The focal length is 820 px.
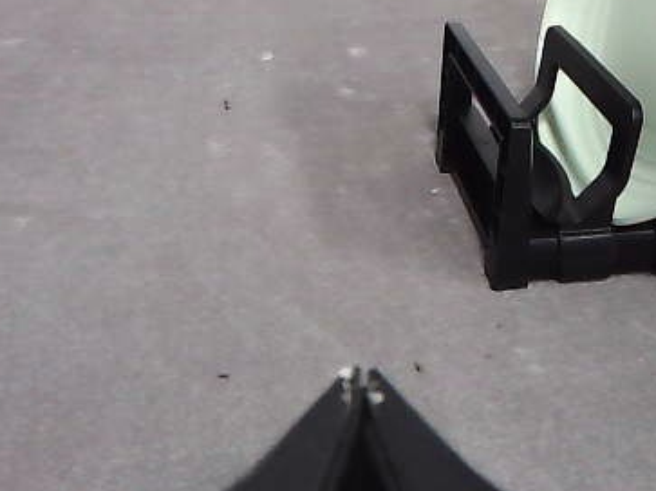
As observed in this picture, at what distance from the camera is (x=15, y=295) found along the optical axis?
1.177 feet

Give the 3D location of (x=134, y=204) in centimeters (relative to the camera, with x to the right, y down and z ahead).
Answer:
(-9.8, -2.1, 41.9)

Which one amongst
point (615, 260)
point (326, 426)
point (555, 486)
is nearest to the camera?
point (326, 426)

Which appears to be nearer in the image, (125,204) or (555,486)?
(555,486)

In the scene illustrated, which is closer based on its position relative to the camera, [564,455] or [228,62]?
[564,455]

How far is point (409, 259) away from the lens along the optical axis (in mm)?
376

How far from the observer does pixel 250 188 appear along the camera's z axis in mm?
430

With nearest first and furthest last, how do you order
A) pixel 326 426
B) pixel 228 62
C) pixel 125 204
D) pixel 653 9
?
pixel 326 426 < pixel 653 9 < pixel 125 204 < pixel 228 62

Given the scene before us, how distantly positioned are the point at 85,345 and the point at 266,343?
71 mm

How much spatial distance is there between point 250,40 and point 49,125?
177 millimetres

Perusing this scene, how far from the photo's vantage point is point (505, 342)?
0.327 m

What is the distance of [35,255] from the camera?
383 millimetres

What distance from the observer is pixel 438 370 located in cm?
31.4

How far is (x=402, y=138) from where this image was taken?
1.568 feet

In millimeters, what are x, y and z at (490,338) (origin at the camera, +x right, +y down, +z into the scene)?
(66, 38, 329)

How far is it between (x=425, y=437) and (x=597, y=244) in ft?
0.874

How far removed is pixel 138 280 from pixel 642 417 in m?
0.215

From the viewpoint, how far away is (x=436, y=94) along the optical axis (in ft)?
1.726

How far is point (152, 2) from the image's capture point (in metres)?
0.687

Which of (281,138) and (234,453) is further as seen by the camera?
(281,138)

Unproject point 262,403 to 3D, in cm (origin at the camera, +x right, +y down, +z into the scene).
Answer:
(-2.4, 5.8, 30.2)

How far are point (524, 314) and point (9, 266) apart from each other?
0.749ft

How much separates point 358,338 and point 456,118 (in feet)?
0.483
